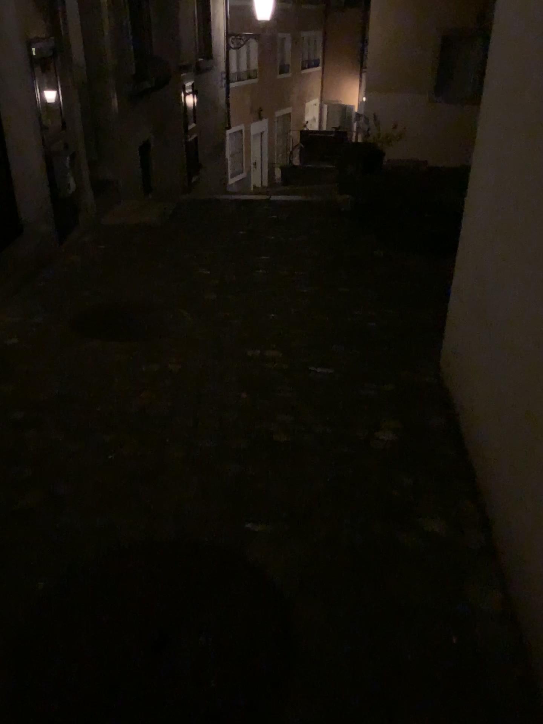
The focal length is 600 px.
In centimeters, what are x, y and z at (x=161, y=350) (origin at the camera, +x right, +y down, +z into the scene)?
(-58, -2, 317)

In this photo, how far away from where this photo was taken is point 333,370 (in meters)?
3.02

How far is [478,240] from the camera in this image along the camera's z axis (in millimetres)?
2242

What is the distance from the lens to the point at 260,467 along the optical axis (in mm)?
2242

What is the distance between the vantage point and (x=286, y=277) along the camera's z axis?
455cm

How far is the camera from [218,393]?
2756mm

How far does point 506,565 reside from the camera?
5.60 ft

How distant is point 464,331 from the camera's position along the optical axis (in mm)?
2406

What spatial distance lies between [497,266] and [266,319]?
1868mm

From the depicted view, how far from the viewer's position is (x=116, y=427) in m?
2.45

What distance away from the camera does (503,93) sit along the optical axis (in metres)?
1.98

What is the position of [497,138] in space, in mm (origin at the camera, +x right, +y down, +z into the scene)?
(773, -733, 2031)

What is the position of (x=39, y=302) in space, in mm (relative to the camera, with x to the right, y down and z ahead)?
(-1460, -326, 3779)

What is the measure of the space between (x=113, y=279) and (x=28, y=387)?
175 cm
